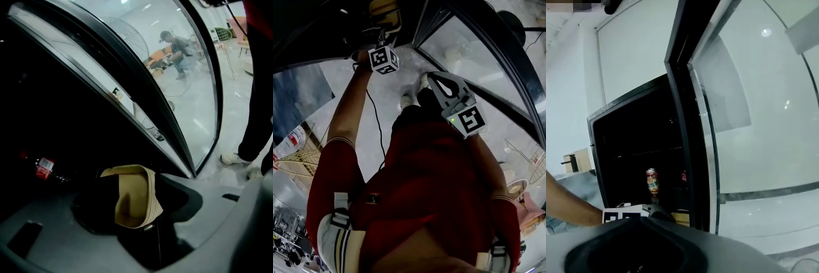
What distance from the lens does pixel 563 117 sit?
93.9cm

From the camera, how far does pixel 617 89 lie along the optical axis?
101.6 cm

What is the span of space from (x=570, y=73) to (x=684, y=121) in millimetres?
1641

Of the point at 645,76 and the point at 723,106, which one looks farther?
the point at 645,76

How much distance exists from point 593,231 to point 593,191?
97.6cm

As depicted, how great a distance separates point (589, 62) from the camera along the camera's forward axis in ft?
3.104

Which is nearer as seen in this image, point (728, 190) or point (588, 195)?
point (728, 190)

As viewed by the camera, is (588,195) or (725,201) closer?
(725,201)

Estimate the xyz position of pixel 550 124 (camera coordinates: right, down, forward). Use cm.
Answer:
(-186.9, -30.4, 102.6)

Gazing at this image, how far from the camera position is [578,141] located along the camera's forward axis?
0.872 meters

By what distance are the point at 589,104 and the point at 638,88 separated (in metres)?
0.957

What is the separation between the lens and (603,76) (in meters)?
1.060

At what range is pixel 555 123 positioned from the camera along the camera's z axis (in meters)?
0.985

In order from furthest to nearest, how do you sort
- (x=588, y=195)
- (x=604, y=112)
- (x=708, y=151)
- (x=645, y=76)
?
1. (x=645, y=76)
2. (x=588, y=195)
3. (x=604, y=112)
4. (x=708, y=151)

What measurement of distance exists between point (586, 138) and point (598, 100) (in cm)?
42.2

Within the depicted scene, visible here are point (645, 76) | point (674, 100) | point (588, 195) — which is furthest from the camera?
point (645, 76)

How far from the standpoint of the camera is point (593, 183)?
2.330ft

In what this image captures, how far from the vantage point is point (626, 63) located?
993 millimetres

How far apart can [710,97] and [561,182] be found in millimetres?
936

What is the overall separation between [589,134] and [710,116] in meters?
0.419

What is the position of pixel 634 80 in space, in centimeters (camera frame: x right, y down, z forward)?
(-39.4, -51.9, 97.6)

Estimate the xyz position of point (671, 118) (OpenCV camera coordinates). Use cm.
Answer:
(-2.8, -4.8, 32.5)

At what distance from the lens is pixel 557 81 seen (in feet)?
3.271
